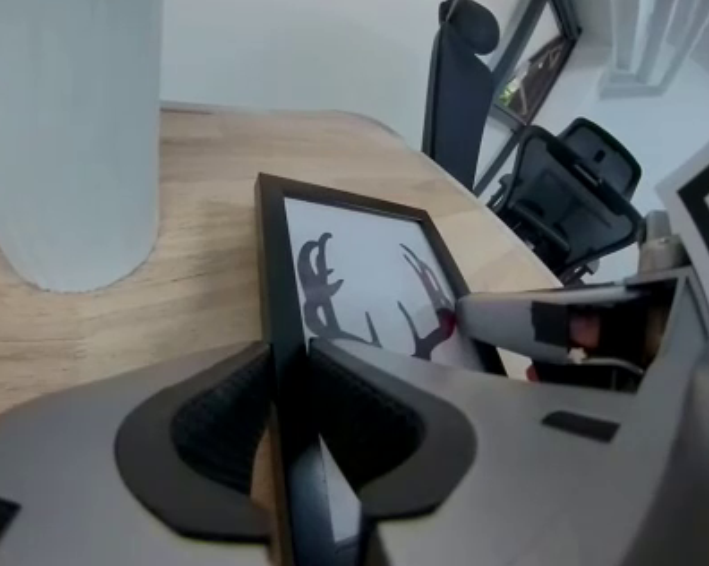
- Please identify which of point <518, 111> and point <416, 29> is nearest the camera.
- point <416, 29>
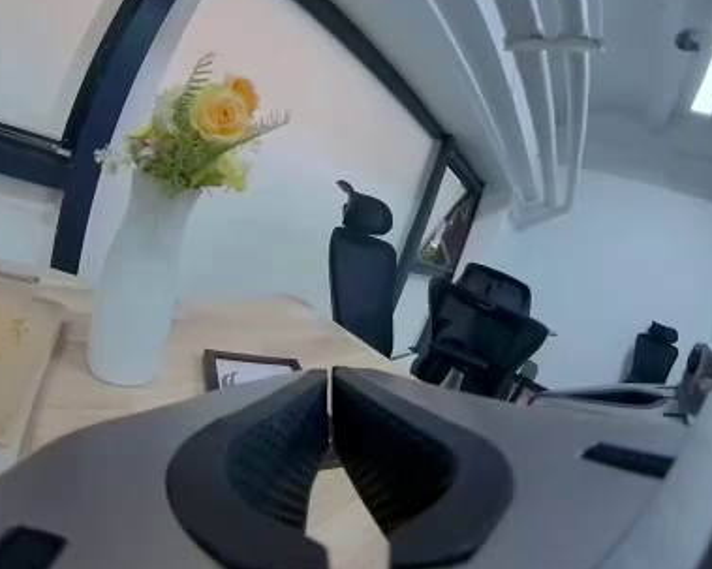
- Please identify which of point <342, 288> and point <378, 57> is nearest the camera.
- point <342, 288>
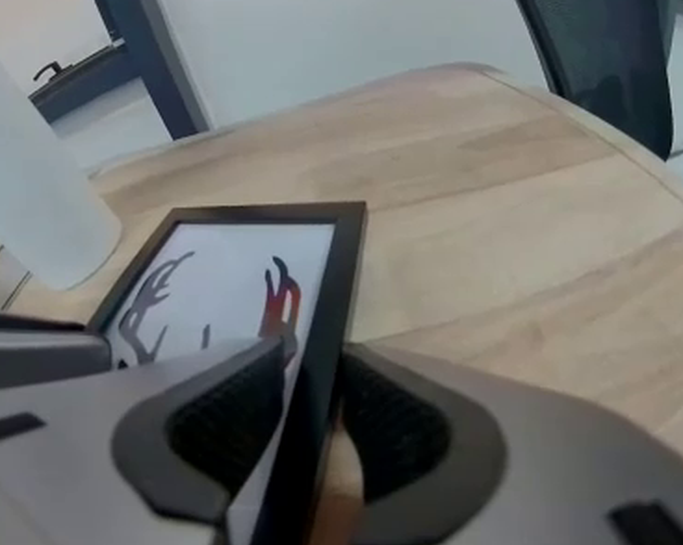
- Please identify which of point <323, 210> and point <515, 247> is nearest the camera.
- point <515, 247>
